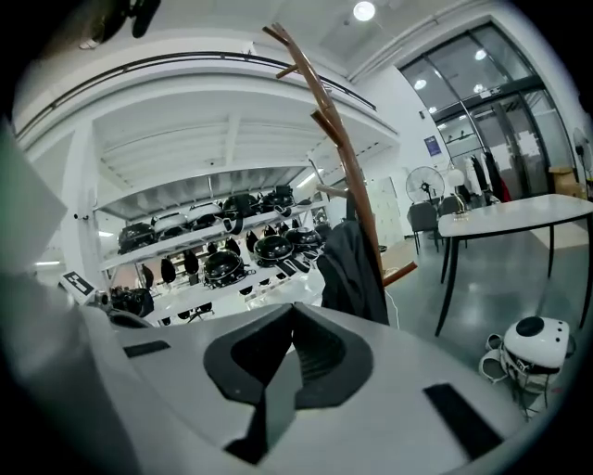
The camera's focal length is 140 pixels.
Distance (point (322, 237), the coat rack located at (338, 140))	114 cm
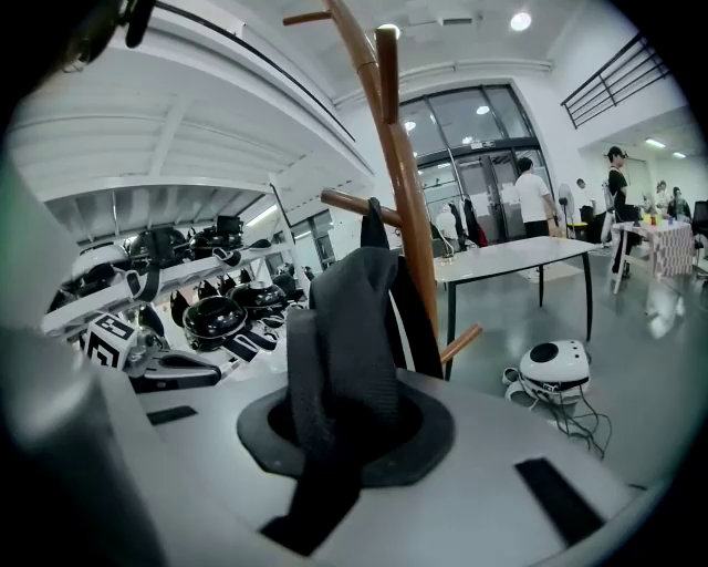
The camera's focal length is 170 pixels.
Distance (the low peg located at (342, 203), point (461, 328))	179 cm
